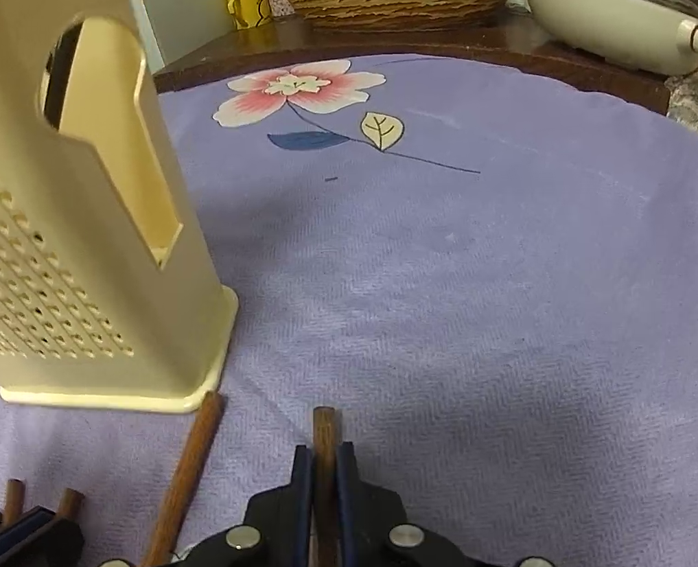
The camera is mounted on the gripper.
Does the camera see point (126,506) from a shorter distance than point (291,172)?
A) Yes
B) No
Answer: A
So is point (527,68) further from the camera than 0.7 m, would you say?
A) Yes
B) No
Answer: B
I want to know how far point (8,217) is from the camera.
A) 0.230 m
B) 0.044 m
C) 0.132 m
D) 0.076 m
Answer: D
